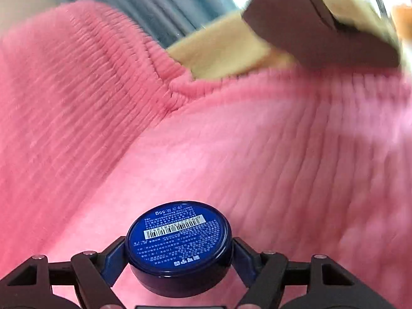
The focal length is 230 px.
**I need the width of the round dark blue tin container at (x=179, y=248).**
0.057 m

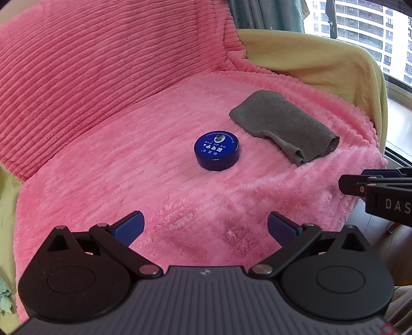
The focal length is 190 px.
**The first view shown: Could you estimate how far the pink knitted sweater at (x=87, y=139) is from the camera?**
Roughly 0.429 m.

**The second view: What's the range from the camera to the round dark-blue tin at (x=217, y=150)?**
About 0.268 m.

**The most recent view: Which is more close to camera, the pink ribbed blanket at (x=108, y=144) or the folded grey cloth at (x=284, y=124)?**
Closer: the folded grey cloth

